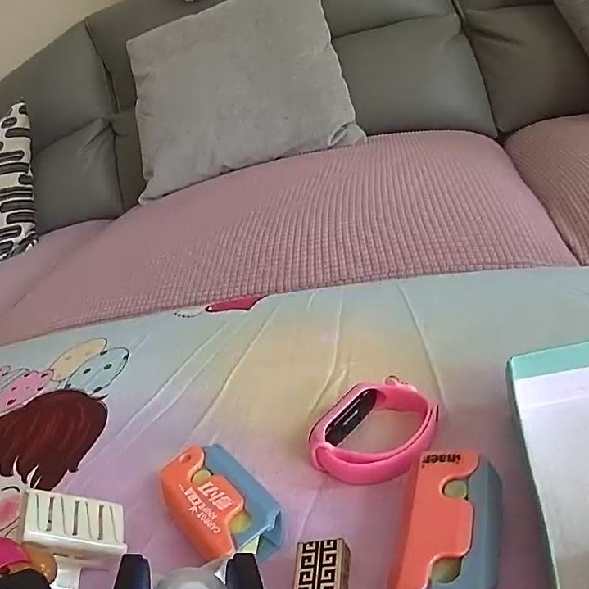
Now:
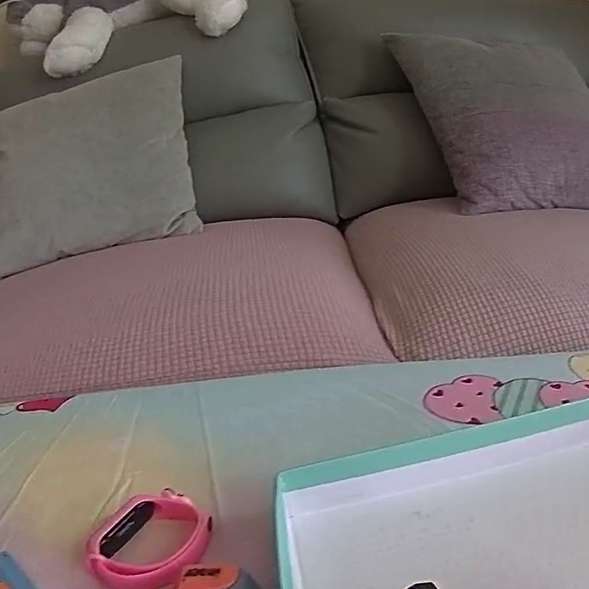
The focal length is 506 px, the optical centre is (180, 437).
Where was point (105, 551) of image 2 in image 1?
[330, 439]
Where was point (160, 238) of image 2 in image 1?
[325, 149]
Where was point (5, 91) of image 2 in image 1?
[136, 19]
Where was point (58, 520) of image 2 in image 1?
[270, 413]
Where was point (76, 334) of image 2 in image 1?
[257, 239]
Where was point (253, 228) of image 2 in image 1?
[417, 139]
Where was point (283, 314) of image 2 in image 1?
[470, 218]
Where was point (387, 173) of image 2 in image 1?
[541, 85]
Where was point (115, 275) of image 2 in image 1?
[286, 184]
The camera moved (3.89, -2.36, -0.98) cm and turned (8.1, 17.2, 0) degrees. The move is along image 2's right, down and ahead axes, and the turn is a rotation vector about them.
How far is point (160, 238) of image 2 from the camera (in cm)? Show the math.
Same point in image 1: (325, 149)
Lens distortion: too large to triangulate
Depth ≈ 76.2 cm
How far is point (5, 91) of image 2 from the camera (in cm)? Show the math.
Same point in image 1: (136, 19)
Lens distortion: too large to triangulate
Depth ≈ 88.2 cm
